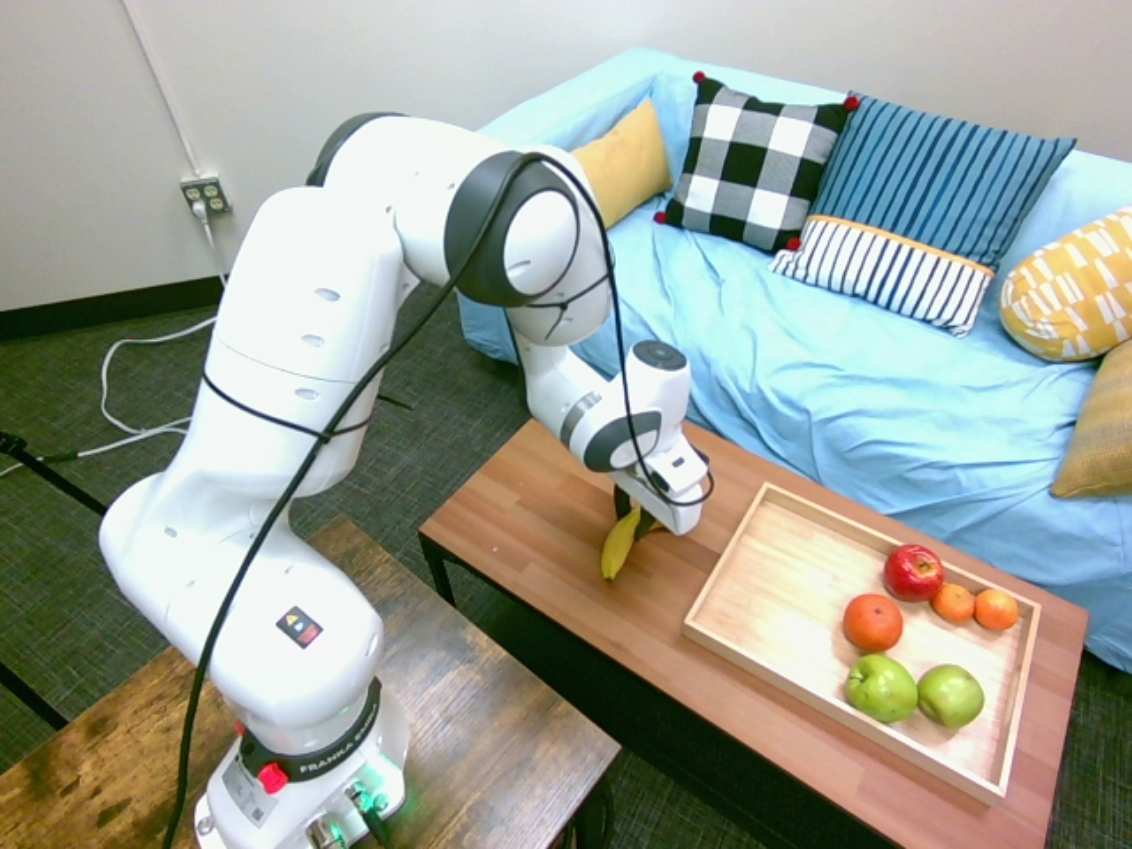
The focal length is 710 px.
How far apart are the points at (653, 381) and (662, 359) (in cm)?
3.0
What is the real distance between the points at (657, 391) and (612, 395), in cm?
5.3
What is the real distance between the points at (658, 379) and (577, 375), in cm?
10.2
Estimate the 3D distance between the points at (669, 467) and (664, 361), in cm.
15.5
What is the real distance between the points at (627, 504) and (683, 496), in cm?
15.8
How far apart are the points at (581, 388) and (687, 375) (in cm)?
13.1
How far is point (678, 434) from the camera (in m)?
0.94
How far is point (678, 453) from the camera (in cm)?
94.9
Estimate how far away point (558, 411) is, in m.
0.87
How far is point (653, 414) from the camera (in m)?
0.85
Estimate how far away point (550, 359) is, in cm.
83.6
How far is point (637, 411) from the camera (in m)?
0.84
